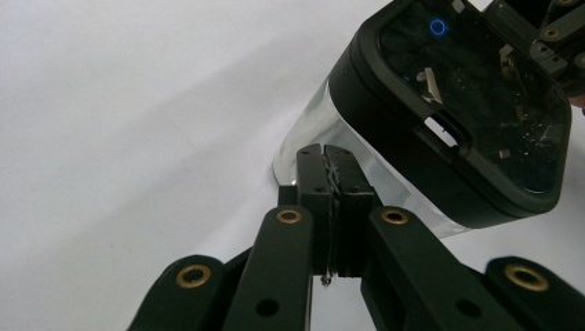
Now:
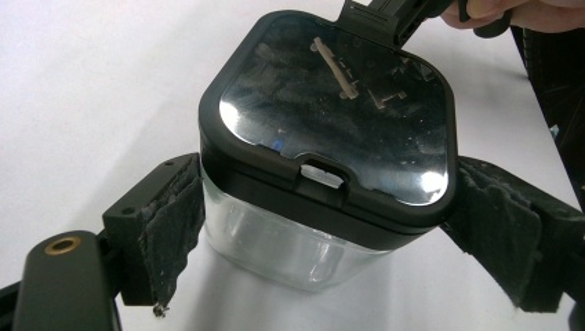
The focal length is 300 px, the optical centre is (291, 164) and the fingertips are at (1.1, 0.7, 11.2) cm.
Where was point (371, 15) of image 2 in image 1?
[516, 20]
